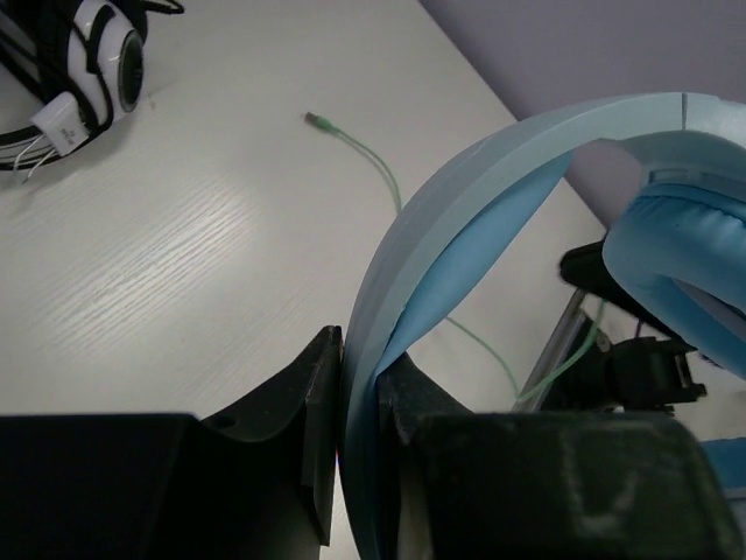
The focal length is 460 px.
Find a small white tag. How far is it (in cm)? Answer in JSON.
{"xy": [58, 121], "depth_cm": 33.6}
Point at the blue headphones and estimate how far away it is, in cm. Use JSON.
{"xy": [674, 251], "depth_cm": 13.6}
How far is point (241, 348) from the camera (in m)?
0.411
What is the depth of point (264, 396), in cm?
8.8
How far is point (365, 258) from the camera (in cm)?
50.4
